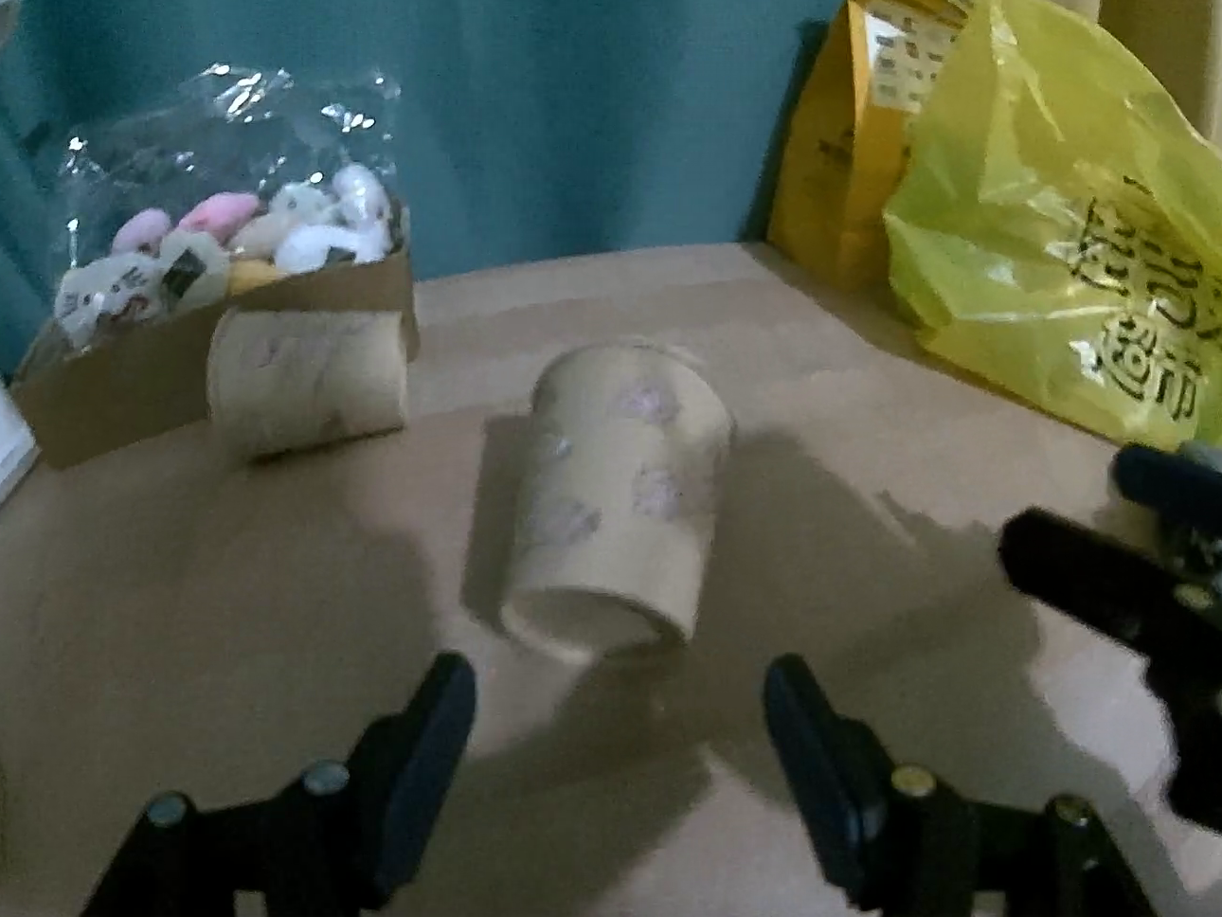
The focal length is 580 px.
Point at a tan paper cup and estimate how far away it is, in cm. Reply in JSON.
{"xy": [631, 432], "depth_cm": 15.5}
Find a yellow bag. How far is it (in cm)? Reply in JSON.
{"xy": [1079, 248], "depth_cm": 22.9}
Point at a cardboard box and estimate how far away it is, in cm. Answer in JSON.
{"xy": [142, 386], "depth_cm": 22.4}
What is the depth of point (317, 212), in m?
0.258
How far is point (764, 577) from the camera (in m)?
0.201
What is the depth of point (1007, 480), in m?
0.238
